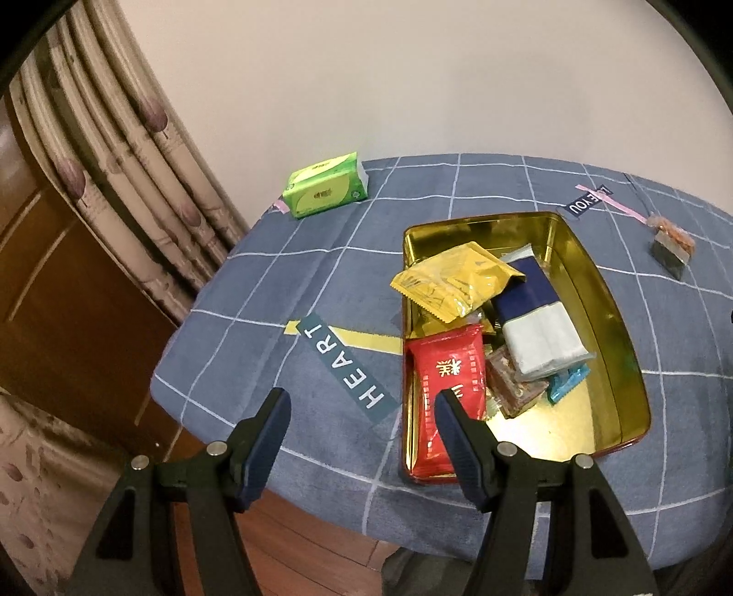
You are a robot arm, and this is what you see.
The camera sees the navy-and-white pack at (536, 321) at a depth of 17.9cm.
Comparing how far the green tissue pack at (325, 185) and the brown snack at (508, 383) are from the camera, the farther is the green tissue pack.
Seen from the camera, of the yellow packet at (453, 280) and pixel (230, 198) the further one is pixel (230, 198).
